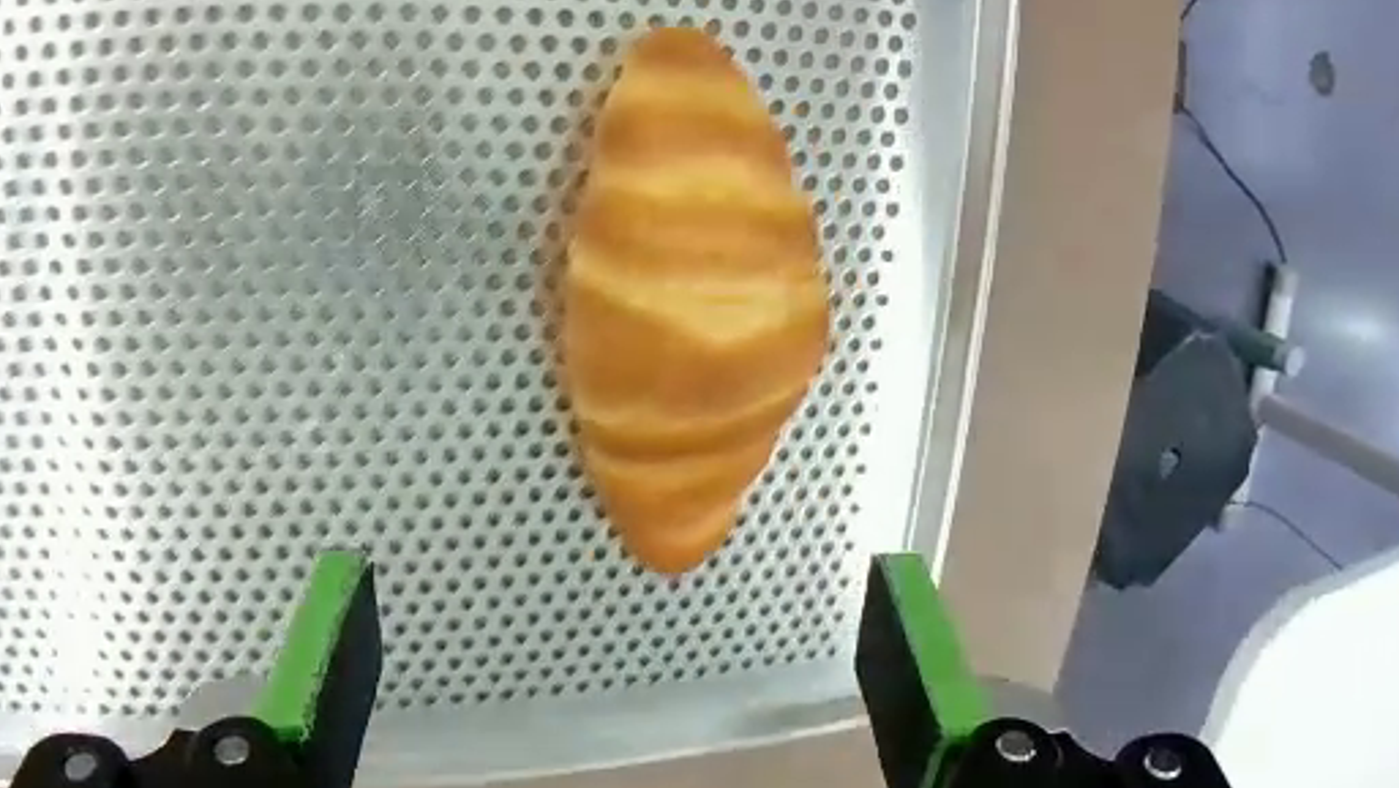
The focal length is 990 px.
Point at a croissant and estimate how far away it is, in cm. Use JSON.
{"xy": [691, 298], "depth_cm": 22.6}
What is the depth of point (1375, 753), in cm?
50.1
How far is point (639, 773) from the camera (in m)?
0.32
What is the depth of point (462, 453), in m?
0.27
